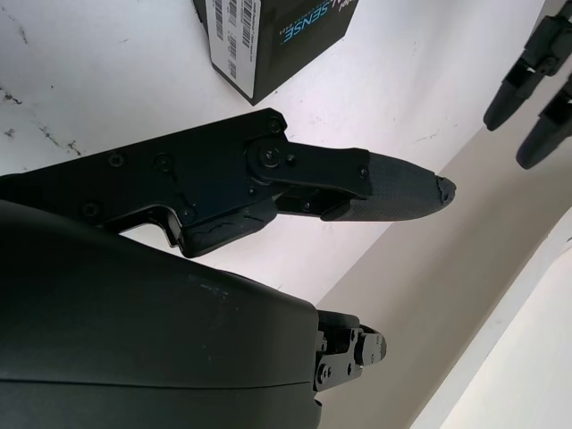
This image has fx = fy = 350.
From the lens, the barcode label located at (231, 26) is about 19 cm away.
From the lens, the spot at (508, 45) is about 74 cm away.
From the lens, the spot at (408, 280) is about 89 cm away.
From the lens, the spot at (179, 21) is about 20 cm away.
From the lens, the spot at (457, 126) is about 81 cm away.
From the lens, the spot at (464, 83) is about 67 cm away.
